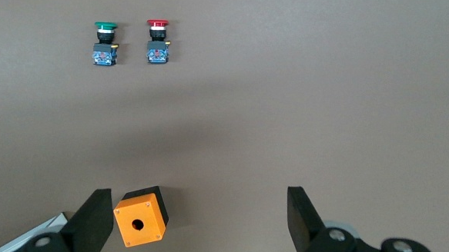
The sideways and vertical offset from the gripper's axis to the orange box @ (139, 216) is 13.3 cm left and 22.3 cm down.
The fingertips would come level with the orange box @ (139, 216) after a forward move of 35.5 cm.
